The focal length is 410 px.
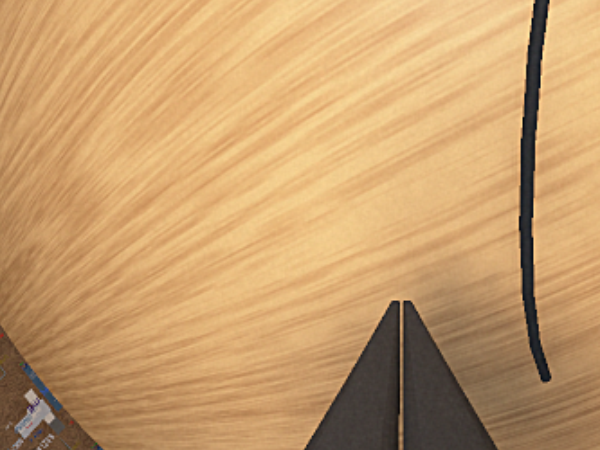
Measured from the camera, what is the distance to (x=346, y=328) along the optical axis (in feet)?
0.739

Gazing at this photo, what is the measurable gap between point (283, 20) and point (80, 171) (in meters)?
0.179

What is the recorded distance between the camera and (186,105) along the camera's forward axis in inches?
7.99

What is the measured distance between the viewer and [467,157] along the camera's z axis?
16.1 cm

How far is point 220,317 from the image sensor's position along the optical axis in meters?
0.260

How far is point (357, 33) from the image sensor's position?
6.17 inches

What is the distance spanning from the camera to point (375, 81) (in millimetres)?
163

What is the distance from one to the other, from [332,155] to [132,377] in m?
0.295

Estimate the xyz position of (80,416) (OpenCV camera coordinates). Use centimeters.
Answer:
(-31.2, 26.1, 47.9)

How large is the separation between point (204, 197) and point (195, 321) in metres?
0.096

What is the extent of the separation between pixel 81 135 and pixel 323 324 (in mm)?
193

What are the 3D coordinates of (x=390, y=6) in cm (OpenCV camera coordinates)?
(3.3, -8.8, 14.7)

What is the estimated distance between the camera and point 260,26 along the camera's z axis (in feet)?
0.561

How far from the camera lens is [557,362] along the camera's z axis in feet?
0.615

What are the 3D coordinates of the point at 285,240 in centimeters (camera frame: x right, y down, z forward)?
(-0.7, 0.8, 21.4)

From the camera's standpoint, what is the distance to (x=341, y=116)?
0.175 metres
